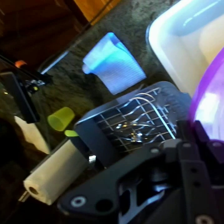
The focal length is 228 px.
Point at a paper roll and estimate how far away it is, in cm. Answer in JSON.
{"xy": [54, 172], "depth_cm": 86.5}
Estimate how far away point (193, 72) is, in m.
0.791
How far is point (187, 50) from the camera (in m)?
0.809
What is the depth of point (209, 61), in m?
0.840
